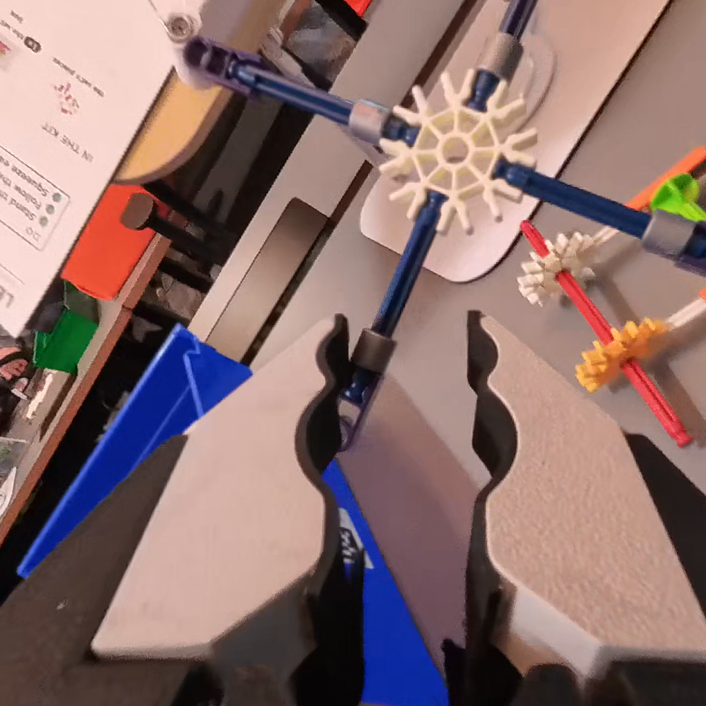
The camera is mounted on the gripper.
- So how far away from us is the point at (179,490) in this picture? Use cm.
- 8.5 centimetres
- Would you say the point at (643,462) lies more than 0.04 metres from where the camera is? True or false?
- true
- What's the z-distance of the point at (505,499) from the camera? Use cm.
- 7.8 centimetres
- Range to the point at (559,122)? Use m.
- 0.307 metres
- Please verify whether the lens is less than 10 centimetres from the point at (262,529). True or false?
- true
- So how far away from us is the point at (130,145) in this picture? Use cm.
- 26.5 centimetres
